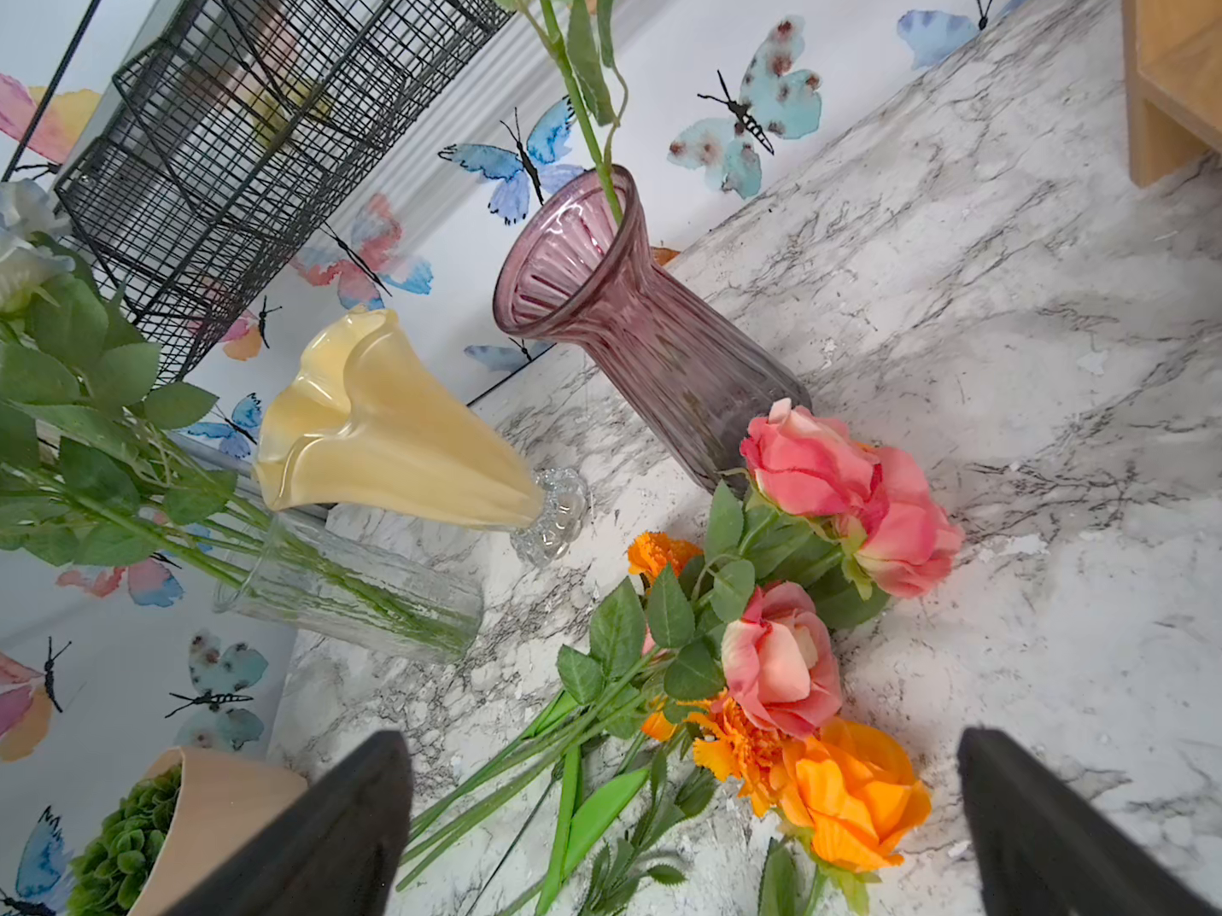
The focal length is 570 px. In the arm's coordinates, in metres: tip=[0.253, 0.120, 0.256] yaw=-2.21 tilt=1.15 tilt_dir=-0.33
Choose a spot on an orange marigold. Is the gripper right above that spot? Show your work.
Orange marigold: at (743, 750)
Spot straight below the gripper: (988, 827)
Offset right in the picture ≈ -0.095 m
Offset up in the picture ≈ 0.031 m
Picture right, in the arm's axes = (cos(yaw), sin(yaw)) = (cos(-2.21), sin(-2.21)) = (-0.597, -0.803)
Picture up, in the arm's axes = (-sin(yaw), cos(yaw)) = (0.803, -0.597)
Move = offset right · picture right + offset up · picture up = -0.095 · (-0.597, -0.803) + 0.031 · (0.803, -0.597) = (0.082, 0.058) m
Goal = tip + move = (0.253, 0.120) + (0.082, 0.058) = (0.335, 0.178) m
Length of the move = √(0.082² + 0.058²) = 0.100 m
Lined up (within 0.02 m)? 0.100 ≥ 0.02, so no
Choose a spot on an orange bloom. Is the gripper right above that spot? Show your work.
Orange bloom: at (850, 790)
Spot straight below the gripper: (988, 827)
Offset right in the picture ≈ -0.044 m
Offset up in the picture ≈ 0.014 m
Picture right, in the arm's axes = (cos(yaw), sin(yaw)) = (cos(-2.21), sin(-2.21)) = (-0.597, -0.803)
Picture up, in the arm's axes = (-sin(yaw), cos(yaw)) = (0.803, -0.597)
Move = offset right · picture right + offset up · picture up = -0.044 · (-0.597, -0.803) + 0.014 · (0.803, -0.597) = (0.038, 0.027) m
Goal = tip + move = (0.253, 0.120) + (0.038, 0.027) = (0.291, 0.147) m
Length of the move = √(0.038² + 0.027²) = 0.047 m
Lined up (within 0.02 m)? 0.047 ≥ 0.02, so no
